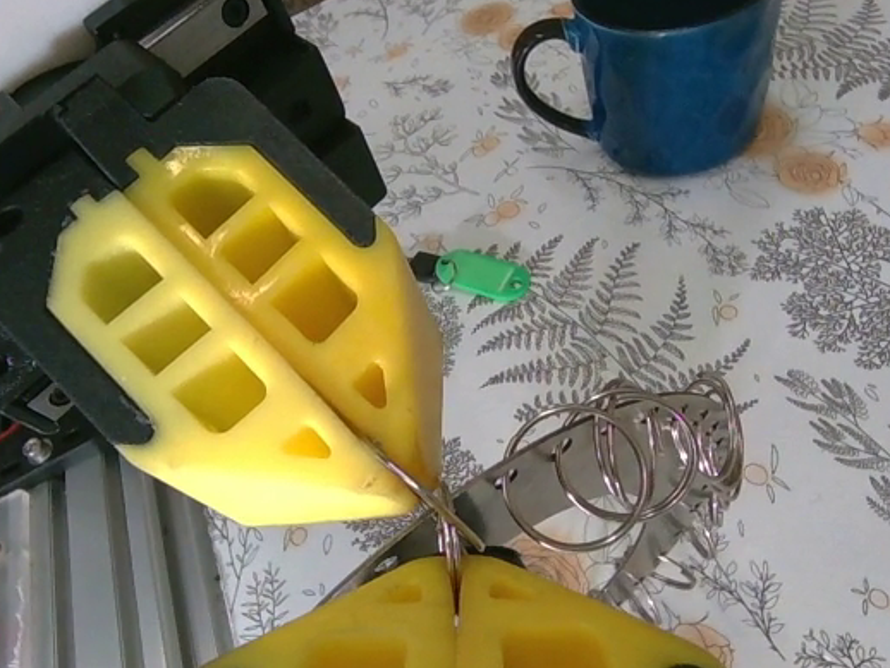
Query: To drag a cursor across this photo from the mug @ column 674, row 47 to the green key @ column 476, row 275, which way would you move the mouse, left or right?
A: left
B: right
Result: A
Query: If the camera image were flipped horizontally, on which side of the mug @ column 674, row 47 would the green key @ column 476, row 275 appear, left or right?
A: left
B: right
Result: B
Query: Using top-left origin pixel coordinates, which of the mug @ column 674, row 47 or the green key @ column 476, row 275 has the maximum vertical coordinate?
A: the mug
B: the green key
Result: B
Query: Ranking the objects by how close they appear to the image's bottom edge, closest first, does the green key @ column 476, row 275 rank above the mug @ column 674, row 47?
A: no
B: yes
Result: B
